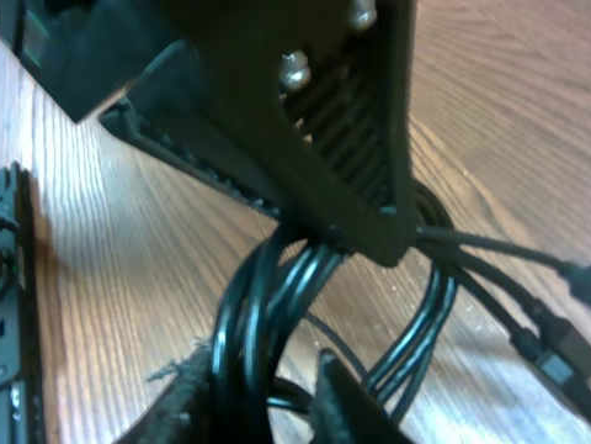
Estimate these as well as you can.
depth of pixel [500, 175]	30.1 cm
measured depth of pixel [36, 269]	36.0 cm
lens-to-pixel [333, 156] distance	8.4 cm
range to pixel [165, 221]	35.3 cm
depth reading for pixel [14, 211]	36.4 cm
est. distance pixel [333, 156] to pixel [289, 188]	1.7 cm
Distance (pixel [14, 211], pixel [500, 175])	42.4 cm
